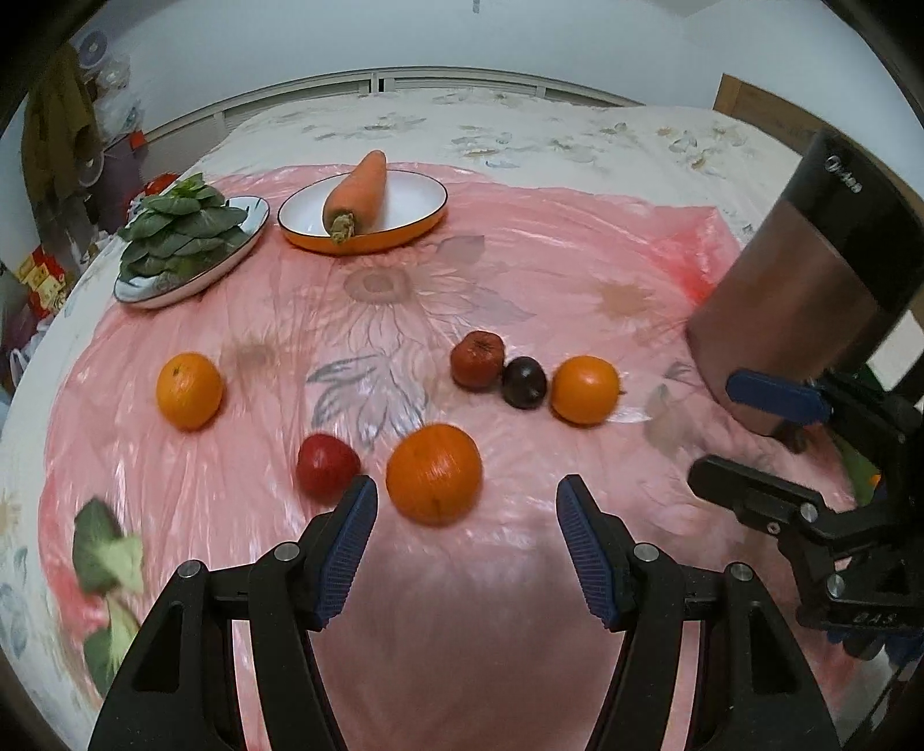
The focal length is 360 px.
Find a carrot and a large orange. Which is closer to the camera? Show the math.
Carrot: at (355, 196), depth ≈ 25.5 cm
Large orange: at (433, 473), depth ≈ 14.2 cm
Comparison: 14.2 < 25.5
Closer to the camera: large orange
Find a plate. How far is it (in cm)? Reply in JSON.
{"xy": [253, 216], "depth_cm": 28.2}
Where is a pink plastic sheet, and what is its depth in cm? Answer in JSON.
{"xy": [520, 260], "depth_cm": 27.8}
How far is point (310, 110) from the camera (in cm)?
68.2
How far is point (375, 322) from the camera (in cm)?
22.4
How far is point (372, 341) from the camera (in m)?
0.214
